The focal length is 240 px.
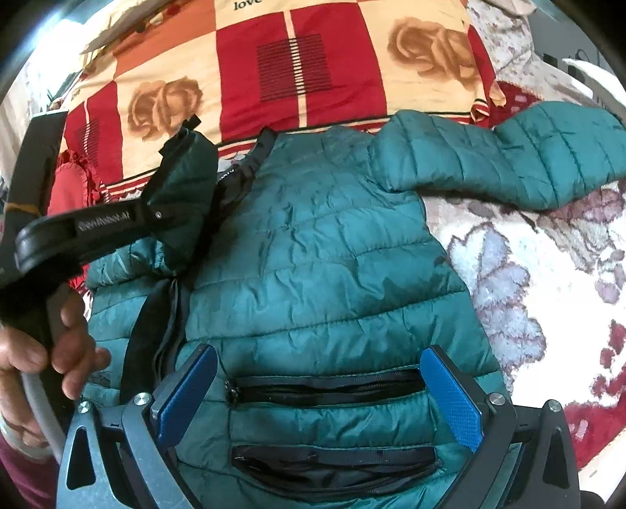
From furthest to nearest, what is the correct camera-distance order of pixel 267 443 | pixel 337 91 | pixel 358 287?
pixel 337 91, pixel 358 287, pixel 267 443

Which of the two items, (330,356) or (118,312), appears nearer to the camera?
(330,356)

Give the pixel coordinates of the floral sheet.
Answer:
(548,282)

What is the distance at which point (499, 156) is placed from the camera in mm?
190

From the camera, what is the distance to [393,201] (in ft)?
0.60

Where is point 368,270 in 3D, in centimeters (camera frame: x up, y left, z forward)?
(0.4, -3.3, 14.7)

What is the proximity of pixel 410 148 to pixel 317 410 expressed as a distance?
0.708ft

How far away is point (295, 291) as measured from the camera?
0.506 feet

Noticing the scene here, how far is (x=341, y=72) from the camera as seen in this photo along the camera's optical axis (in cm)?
28.8

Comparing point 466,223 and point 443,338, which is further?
point 466,223

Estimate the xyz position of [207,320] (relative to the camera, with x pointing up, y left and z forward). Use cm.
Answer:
(-3.2, 7.8, 16.2)

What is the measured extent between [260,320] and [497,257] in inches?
7.37

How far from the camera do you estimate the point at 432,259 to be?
13.8 centimetres

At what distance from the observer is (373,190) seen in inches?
7.76

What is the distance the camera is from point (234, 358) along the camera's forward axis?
14.0 cm

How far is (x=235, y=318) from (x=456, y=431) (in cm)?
14.2

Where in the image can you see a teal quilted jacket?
(321,255)

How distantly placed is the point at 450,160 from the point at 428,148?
0.02 m

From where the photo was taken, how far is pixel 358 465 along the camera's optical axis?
0.299 ft
